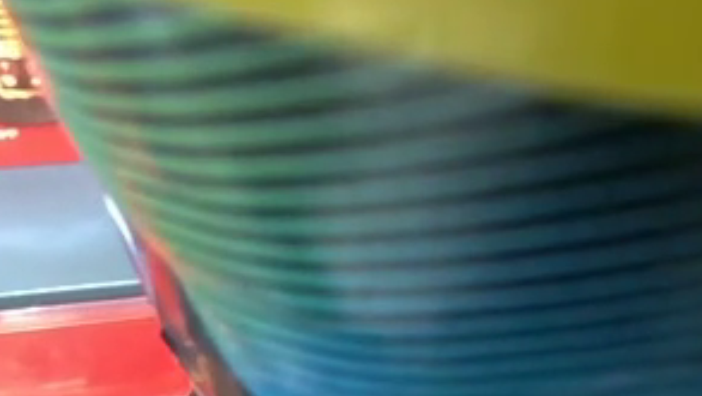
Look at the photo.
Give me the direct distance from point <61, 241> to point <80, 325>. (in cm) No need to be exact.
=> 3
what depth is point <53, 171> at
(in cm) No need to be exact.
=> 31
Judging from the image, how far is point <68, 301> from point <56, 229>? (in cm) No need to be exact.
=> 3
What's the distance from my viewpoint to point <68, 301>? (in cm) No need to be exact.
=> 28
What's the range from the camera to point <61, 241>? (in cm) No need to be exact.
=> 29
